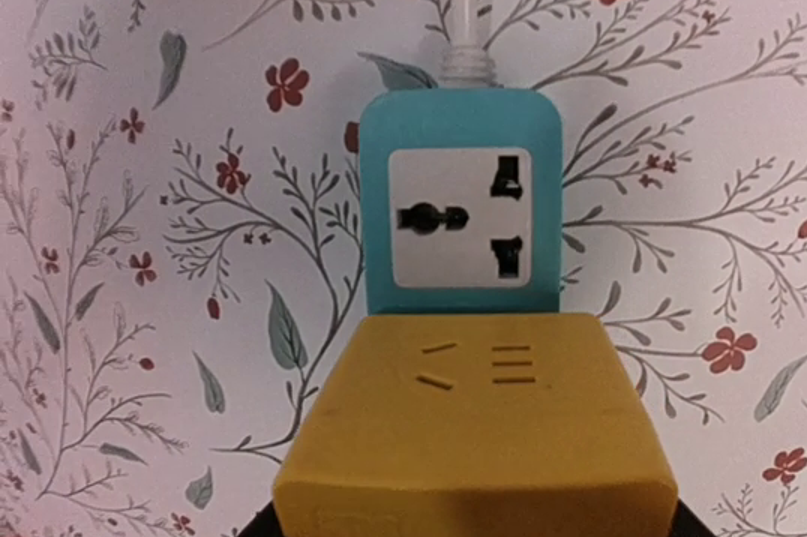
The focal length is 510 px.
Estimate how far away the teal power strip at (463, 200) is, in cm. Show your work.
True span ≈ 4.7 cm
Edges: (362, 200), (561, 200)
Span in the image = 561 - 362 = 199 px
Distance from the camera = focal length × true span / span in the image = 510 × 4.7 / 199 = 12.0 cm
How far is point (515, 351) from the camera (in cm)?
9.9
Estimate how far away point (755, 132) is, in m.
0.140
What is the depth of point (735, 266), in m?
0.148
